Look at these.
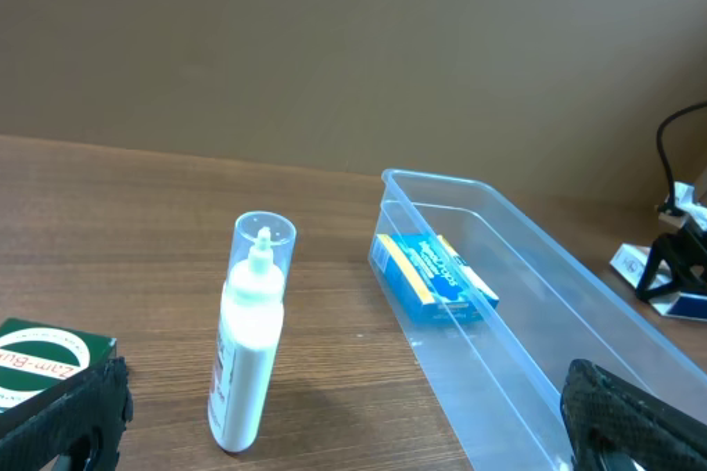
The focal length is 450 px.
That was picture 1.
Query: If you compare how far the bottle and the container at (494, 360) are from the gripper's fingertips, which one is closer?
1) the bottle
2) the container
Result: 1)
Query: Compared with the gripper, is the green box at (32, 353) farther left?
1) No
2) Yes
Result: 2)
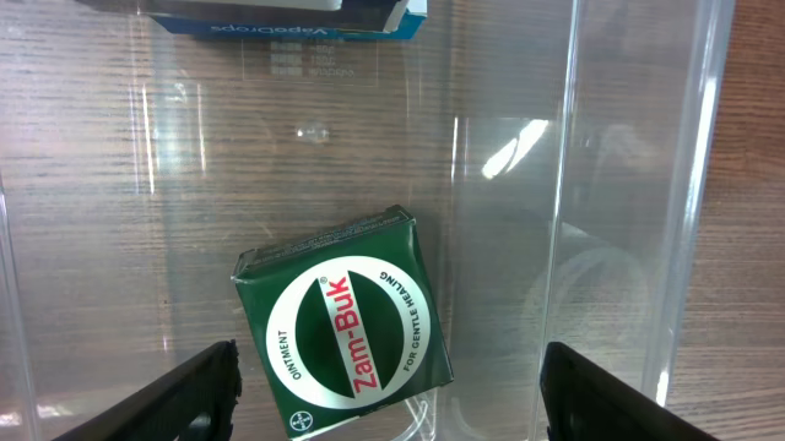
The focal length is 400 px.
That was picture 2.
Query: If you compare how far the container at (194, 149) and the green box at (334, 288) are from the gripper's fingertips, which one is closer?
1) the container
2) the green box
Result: 2)
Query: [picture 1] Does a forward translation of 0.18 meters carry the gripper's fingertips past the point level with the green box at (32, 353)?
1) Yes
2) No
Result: 1)
